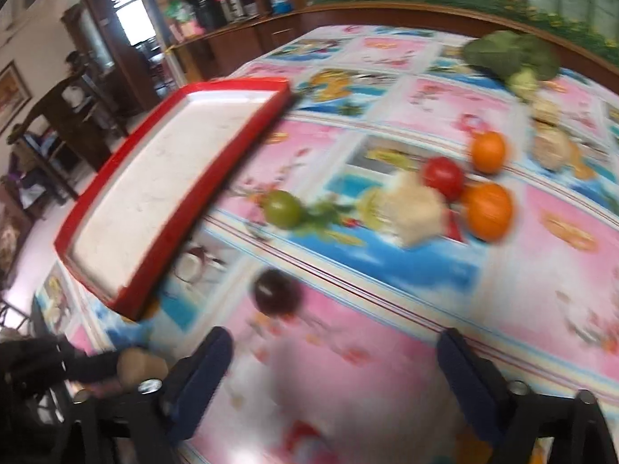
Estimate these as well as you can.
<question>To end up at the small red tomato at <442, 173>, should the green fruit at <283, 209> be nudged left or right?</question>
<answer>right</answer>
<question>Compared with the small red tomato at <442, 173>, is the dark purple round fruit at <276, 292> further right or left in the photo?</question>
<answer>left</answer>
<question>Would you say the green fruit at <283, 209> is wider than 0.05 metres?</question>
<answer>no</answer>
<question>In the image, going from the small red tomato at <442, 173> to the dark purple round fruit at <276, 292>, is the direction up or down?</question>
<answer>down</answer>
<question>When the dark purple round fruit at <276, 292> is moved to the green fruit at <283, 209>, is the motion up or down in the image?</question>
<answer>up</answer>
